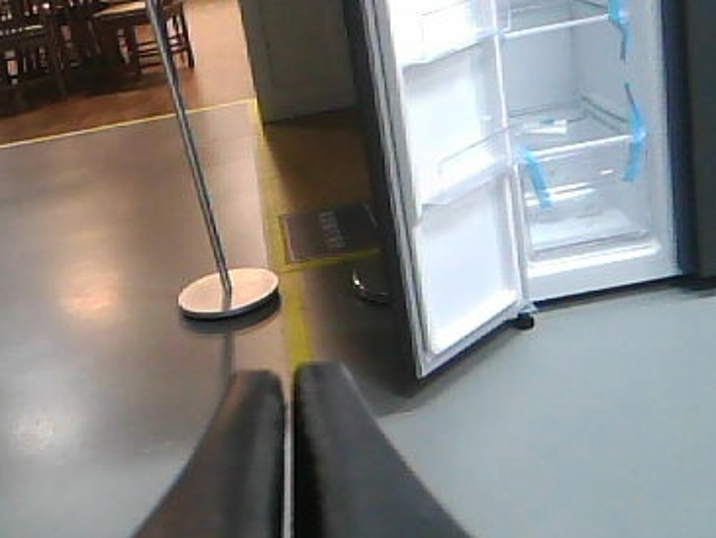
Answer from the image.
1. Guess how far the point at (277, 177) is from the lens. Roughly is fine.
359 centimetres
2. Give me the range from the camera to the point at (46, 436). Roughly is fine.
207 centimetres
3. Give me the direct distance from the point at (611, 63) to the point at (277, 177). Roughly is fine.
157 centimetres
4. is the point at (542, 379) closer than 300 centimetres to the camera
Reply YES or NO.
YES
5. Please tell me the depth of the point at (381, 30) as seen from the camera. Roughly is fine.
168 centimetres
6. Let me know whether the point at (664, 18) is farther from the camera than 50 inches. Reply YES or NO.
YES
